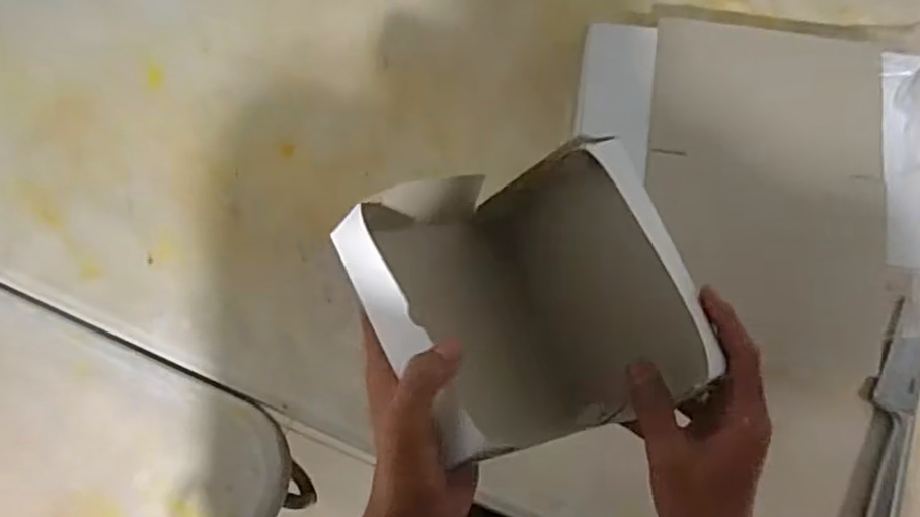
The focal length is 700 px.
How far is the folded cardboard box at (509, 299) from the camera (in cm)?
45.4
